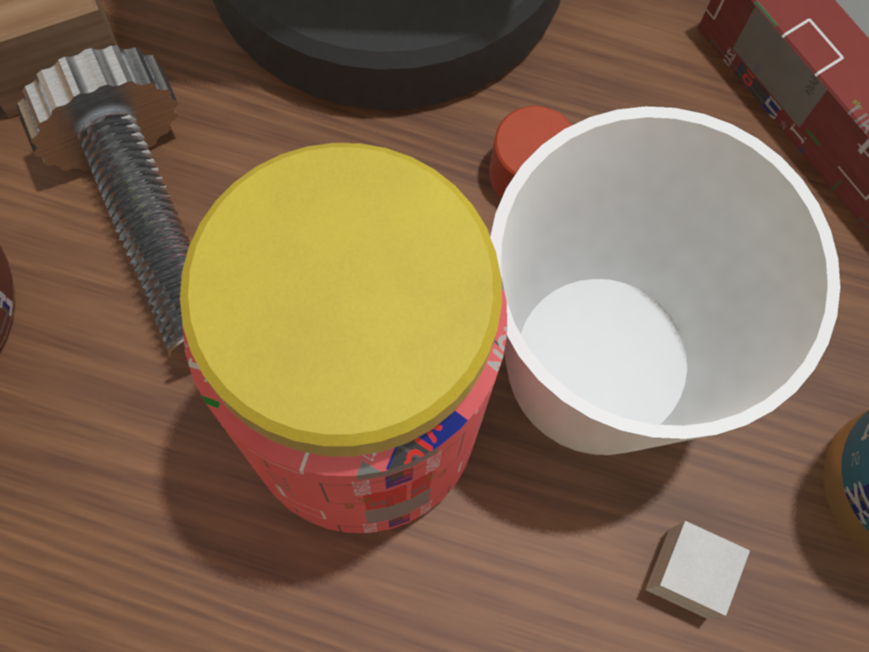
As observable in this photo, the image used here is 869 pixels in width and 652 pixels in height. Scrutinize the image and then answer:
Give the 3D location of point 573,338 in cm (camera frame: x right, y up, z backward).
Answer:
(4.5, -0.4, -35.7)

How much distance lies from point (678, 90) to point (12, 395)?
0.25 meters

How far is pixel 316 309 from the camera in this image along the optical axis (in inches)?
8.82

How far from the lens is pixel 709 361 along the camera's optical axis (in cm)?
33.7

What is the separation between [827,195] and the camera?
0.38 metres

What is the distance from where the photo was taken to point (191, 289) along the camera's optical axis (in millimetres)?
225

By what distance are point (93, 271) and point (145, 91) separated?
0.206 ft

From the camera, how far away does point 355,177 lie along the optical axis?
0.764 feet

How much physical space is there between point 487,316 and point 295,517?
0.467ft

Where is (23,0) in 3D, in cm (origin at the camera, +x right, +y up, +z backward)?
(-12.9, 10.2, -34.3)

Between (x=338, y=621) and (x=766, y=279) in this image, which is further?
(x=338, y=621)

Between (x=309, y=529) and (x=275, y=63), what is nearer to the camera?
(x=309, y=529)

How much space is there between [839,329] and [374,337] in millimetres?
205

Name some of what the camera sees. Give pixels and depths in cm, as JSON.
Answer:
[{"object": "cube", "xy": [698, 570], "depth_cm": 32.0}, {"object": "cup", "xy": [660, 280], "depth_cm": 35.2}]

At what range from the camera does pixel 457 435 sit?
0.24m

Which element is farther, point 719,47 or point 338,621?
point 719,47

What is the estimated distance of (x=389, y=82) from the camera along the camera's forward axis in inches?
14.26

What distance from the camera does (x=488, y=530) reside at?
34.2 centimetres
